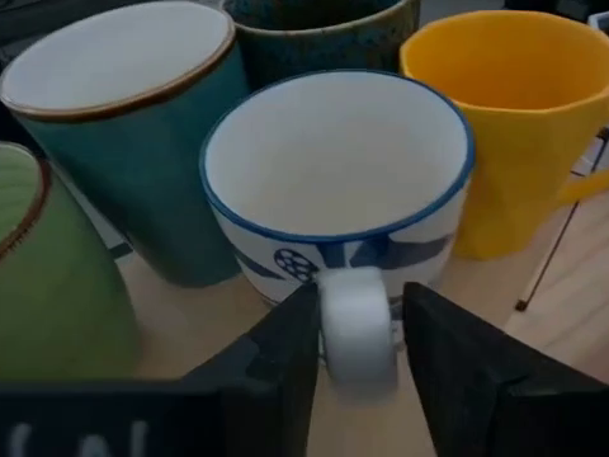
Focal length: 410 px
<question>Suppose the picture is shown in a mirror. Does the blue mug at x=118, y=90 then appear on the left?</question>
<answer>no</answer>
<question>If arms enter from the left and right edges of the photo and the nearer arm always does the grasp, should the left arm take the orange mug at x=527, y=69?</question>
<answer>no</answer>
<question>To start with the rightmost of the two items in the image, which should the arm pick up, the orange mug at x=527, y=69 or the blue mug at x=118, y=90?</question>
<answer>the orange mug</answer>
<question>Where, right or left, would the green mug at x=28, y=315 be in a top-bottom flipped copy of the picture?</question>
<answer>left</answer>
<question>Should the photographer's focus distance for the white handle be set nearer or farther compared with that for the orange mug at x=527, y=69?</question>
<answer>nearer</answer>
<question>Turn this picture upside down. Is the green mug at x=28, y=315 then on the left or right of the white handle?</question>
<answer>right</answer>
